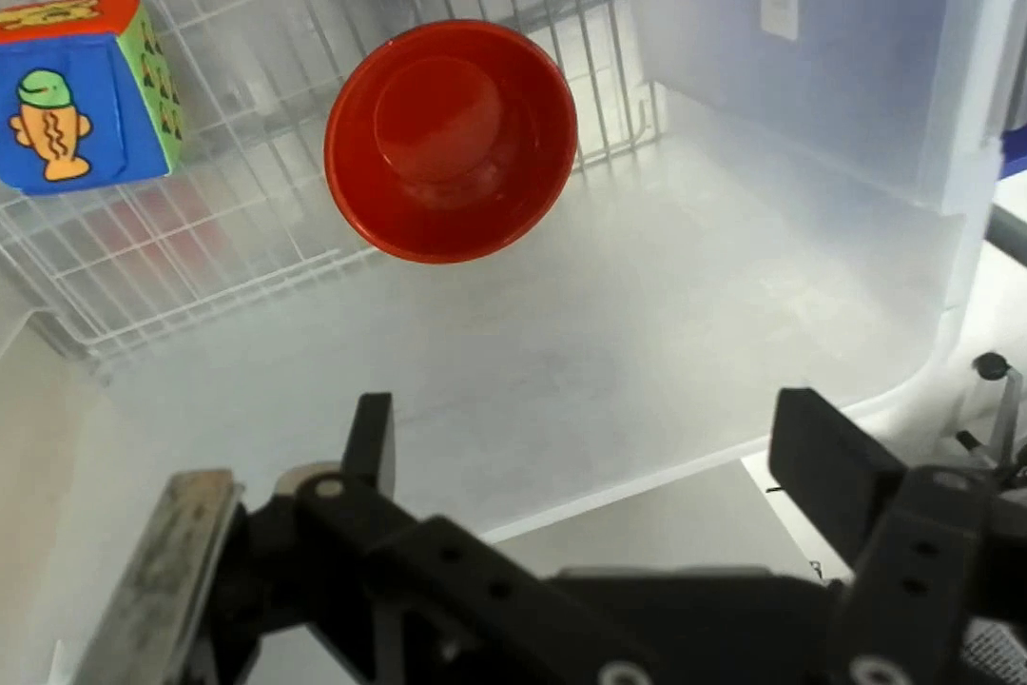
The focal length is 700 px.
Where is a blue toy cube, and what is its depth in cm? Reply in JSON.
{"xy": [56, 115], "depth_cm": 34.3}
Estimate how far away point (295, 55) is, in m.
0.433
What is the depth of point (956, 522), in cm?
10.1
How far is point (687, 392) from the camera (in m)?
0.386
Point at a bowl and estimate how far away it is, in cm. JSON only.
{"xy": [451, 142], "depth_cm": 47.2}
